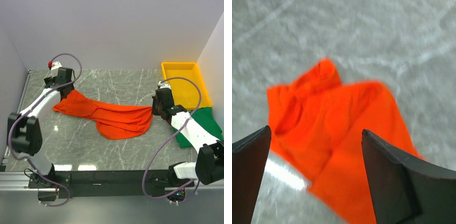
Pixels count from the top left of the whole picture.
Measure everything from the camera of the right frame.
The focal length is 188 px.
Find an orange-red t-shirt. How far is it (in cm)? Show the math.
Location: (333, 123)
Edges: (305, 177), (381, 83)
Apparent span = √((381 − 305)² + (177 − 83)²) = 121 px
Real span ≈ 18.5 cm
Distance from the camera = focal length × real span / apparent span = 188 × 18.5 / 121 = 28.7 cm
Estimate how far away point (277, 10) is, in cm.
32.3
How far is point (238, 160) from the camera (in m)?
0.09
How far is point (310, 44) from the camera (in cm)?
31.4
